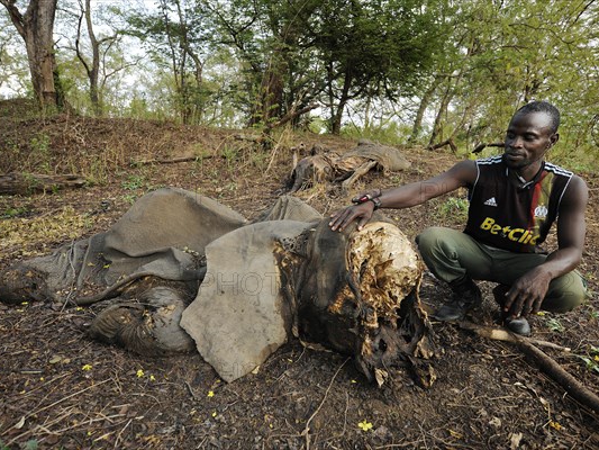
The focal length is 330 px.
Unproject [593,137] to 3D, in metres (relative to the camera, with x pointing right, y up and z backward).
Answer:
(5.72, 1.69, -6.39)

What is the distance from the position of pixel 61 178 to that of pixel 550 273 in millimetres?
6511

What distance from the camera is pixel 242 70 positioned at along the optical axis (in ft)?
25.1

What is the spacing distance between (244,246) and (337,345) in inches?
32.0

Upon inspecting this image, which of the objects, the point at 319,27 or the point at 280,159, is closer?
the point at 280,159

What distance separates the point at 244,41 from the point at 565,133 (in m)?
7.19

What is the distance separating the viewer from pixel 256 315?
1.95 m

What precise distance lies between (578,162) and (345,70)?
18.6ft

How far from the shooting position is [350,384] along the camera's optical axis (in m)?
1.78

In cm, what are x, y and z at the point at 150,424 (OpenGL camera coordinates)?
(-69, -92, -156)

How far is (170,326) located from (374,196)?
55.6 inches

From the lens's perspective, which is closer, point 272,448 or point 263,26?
point 272,448

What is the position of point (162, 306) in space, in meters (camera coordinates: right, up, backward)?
(-0.84, -0.50, -2.08)

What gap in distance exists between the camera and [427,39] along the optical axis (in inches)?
295

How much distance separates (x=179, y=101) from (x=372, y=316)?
768 centimetres

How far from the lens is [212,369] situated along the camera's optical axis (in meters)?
1.88

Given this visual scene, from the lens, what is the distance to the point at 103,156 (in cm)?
628

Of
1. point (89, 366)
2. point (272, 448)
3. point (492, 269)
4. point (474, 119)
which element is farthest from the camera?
point (474, 119)

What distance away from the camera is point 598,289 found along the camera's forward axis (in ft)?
9.51

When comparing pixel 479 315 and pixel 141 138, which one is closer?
pixel 479 315

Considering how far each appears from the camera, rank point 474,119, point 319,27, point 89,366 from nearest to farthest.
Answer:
point 89,366, point 319,27, point 474,119

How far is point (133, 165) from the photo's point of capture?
6540 mm

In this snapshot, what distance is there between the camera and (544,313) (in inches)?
98.5
